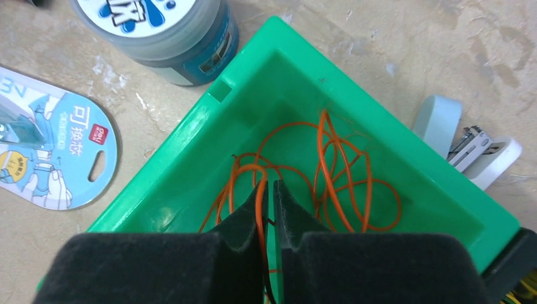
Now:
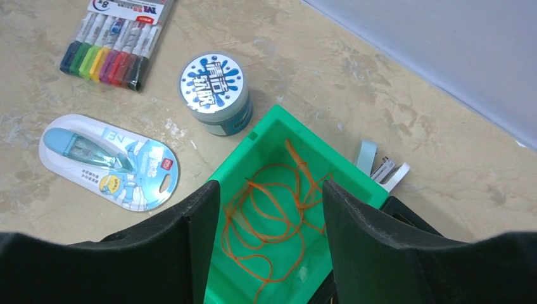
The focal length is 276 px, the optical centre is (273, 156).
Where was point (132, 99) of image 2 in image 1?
[34, 21]
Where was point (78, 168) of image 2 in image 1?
out of view
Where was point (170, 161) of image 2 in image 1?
[103, 130]
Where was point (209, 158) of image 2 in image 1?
[167, 123]
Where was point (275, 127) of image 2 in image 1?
[272, 67]
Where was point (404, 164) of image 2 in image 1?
[513, 142]
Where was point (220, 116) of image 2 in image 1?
[164, 48]
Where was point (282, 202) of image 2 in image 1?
hidden
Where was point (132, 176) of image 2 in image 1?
[45, 153]
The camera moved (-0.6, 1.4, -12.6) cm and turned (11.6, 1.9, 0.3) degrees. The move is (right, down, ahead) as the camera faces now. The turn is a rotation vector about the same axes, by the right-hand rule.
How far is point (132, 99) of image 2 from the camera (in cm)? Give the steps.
In image 1: (34, 21)
Lens distortion: small
With the camera's turn undone = (34, 21) rotated by (-11.6, -1.9, -0.3) degrees = (36, 83)
Shift in x = 36 - 132 = -96 px
Pixels from centre = 36 - 273 = -237 px
Depth = (focal length × move right - pixels from centre × move ahead) / shift = (276 × (-0.6) - (-237) × (-12.6)) / (-96) = (-165.6 - 2986.2) / (-96) = -3151.8 / (-96) = 32.8 cm
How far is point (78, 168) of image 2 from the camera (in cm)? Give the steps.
In image 1: out of view, so can't triangulate
Depth by eye ≈ 30.4 cm
